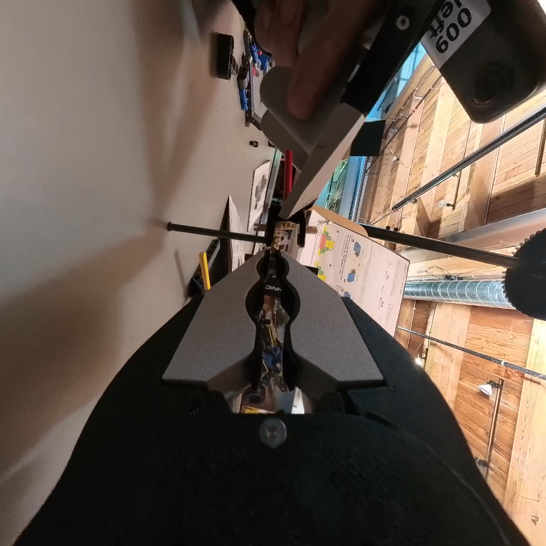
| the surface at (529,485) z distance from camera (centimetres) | 198.8 |
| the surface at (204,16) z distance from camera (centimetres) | 12.7 |
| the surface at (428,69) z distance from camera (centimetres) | 497.7 |
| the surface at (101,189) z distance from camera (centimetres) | 8.4 |
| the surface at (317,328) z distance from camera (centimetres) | 8.0 |
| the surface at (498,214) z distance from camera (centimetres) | 307.0 |
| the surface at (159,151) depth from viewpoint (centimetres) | 11.4 |
